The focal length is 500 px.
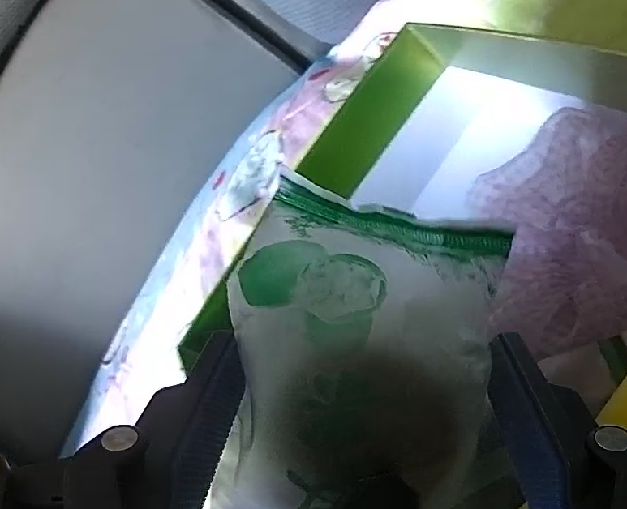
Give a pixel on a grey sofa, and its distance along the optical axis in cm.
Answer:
(49, 145), 56.7 cm

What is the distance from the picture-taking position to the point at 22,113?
548mm

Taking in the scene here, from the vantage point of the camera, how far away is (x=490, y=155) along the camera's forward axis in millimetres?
244

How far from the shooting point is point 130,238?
62.1 centimetres

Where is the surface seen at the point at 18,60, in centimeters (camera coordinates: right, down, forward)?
(-38.7, -23.6, 52.8)

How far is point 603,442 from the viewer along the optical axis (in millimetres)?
70

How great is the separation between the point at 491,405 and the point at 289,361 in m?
0.04

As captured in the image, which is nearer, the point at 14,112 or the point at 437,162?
the point at 437,162

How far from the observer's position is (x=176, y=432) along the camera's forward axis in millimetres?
82

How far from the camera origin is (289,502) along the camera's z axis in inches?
4.22

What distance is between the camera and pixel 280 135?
474mm

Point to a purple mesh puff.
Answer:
(608, 218)

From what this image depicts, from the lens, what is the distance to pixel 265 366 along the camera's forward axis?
10.9 cm

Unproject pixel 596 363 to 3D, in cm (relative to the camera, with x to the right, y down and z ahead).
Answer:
(8.1, 3.4, 12.7)

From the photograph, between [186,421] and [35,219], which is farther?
[35,219]

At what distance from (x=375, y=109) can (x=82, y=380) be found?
61.5 cm

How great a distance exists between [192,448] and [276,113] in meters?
0.48

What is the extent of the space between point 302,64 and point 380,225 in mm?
548

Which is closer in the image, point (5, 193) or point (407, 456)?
point (407, 456)
